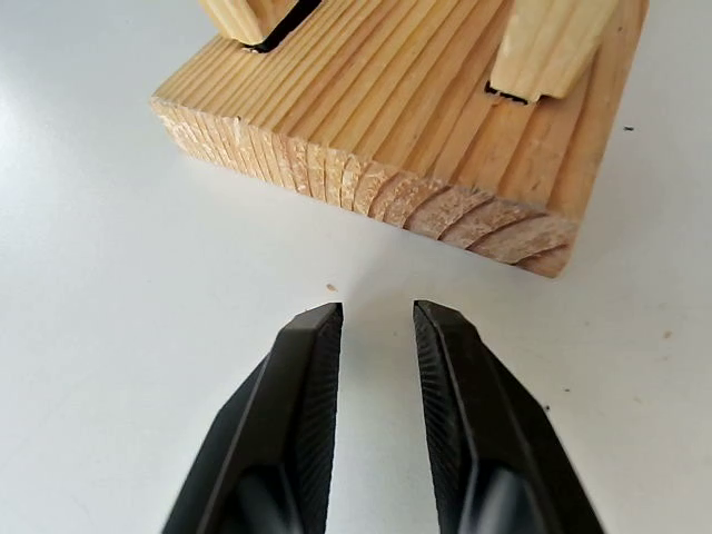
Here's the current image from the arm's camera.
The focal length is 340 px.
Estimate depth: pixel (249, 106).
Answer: Around 125mm
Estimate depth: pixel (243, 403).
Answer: Around 63mm
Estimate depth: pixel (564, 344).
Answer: Around 98mm
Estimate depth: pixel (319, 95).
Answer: Around 123mm
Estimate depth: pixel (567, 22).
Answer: Around 83mm
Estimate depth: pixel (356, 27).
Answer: Around 140mm
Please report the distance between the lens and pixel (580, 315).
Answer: Around 101mm
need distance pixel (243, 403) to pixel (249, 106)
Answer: Around 110mm
